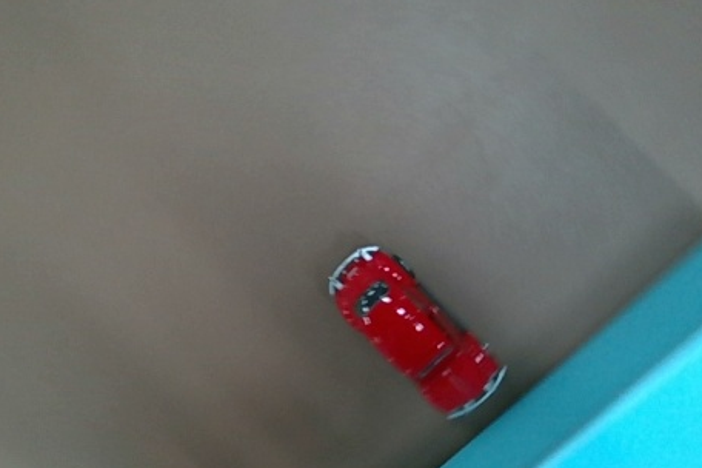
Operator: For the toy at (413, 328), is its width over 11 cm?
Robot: no
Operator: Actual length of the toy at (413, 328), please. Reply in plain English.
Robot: It comes to about 11.2 cm.
